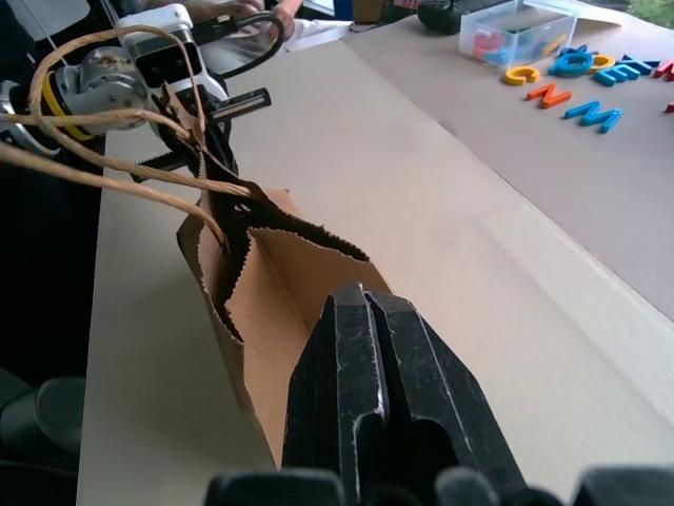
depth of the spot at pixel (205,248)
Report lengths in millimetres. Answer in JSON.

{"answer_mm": 173}

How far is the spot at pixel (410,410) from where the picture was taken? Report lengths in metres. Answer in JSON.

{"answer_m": 0.058}

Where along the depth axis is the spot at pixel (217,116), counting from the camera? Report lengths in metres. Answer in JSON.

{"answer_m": 0.297}

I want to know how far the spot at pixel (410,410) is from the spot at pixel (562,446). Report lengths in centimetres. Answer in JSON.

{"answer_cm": 21.3}

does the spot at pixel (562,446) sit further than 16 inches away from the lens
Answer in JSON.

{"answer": false}

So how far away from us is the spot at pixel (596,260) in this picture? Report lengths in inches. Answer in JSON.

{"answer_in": 12.0}

